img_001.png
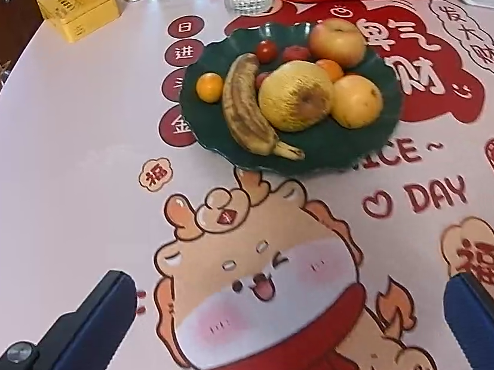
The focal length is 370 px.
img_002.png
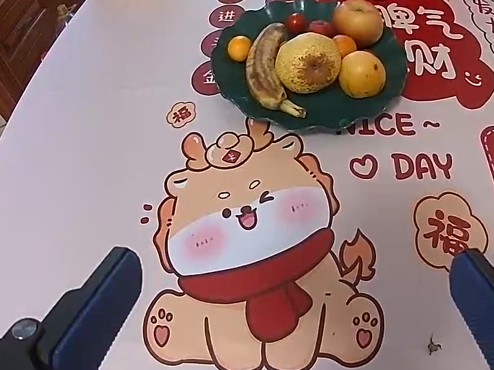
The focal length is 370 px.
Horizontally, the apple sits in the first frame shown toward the right.
